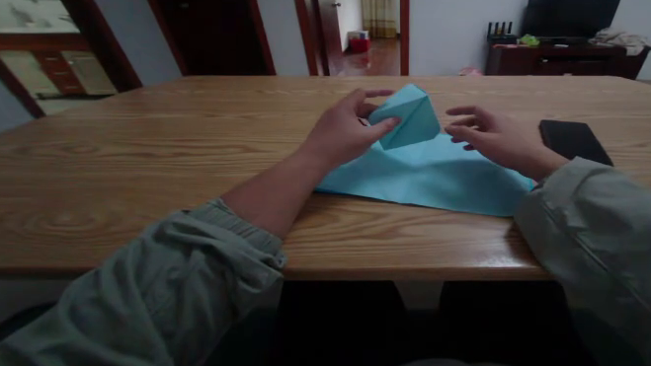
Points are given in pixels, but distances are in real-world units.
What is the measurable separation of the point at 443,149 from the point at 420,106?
120mm

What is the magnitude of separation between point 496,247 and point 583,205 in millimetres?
92

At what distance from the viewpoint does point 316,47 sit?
7.935 feet

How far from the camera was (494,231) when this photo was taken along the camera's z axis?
11.46 inches

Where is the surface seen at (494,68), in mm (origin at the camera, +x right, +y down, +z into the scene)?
(1266, -1133, 1962)

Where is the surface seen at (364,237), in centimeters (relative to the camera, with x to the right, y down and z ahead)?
(4.1, 6.8, 32.1)

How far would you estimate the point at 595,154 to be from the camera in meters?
0.34

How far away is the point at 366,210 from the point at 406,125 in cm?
14.1

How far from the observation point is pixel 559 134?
399 millimetres

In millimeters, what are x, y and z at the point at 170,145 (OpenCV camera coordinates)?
(-230, -85, 548)

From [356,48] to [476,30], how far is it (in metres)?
1.86

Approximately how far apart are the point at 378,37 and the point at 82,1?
4019 millimetres

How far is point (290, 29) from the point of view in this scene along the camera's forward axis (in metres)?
2.29

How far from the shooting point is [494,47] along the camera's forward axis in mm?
1874

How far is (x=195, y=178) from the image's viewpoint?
0.45m

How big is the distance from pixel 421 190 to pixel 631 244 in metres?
0.20

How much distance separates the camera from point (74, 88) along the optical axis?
9.100 feet

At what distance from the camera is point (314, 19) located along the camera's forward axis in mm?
2243
